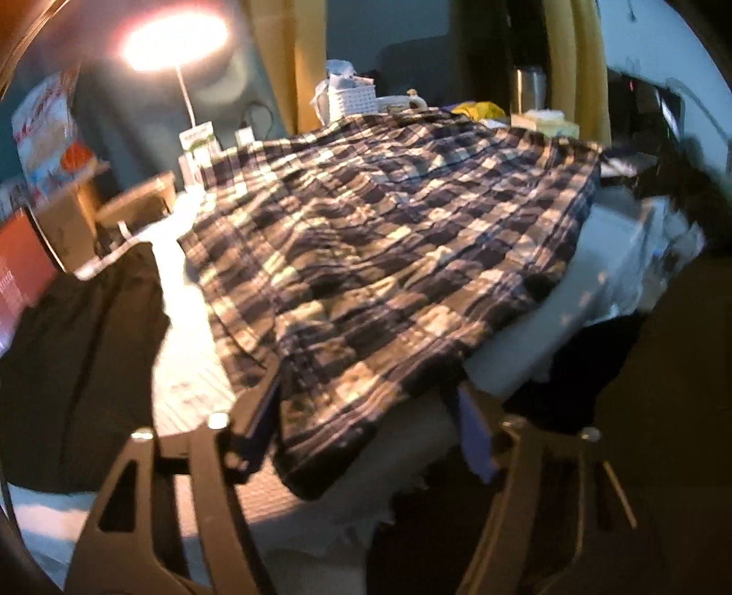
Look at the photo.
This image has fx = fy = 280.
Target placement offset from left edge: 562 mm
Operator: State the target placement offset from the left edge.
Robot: 562 mm
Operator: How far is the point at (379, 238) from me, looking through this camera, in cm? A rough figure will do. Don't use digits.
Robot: twenty centimetres
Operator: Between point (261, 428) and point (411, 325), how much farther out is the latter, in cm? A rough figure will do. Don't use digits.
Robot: six centimetres
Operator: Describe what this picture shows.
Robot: A dark and light plaid garment or cloth is spread over a white-covered surface in front of a two-jawed gripper, with a lit lamp, boxes, a dark folded cloth and yellow curtains around it.
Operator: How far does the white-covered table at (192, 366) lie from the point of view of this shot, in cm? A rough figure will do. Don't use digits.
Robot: fifteen centimetres
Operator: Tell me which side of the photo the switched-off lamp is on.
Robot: The lamp is on, at the left.
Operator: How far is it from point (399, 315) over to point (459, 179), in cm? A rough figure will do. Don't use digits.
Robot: twenty-one centimetres
